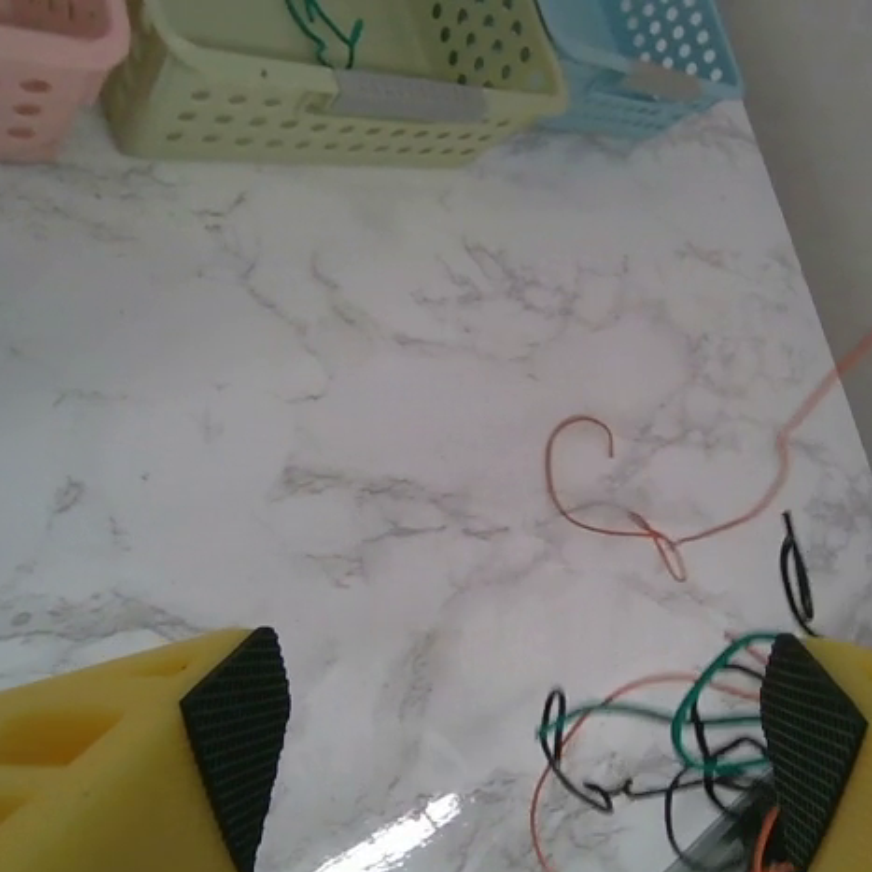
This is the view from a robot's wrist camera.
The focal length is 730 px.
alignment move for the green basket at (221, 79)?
0.109 metres left and 0.061 metres up, then it's aligned.
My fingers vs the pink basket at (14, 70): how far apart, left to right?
0.160 metres left, approximately.
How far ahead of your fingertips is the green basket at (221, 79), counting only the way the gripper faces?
Around 0.210 metres to go.
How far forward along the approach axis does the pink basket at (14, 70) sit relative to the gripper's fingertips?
About 0.178 metres along the axis.
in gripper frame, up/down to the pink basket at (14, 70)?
I'd say 0.065 metres up.
